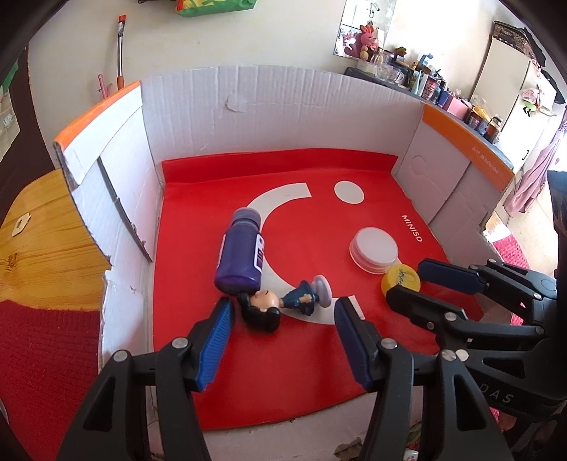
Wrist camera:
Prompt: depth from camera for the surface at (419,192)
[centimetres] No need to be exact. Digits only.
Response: 21

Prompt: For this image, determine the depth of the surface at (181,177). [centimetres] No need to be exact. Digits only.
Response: 18

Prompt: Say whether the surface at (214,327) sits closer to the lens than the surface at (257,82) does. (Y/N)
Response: Y

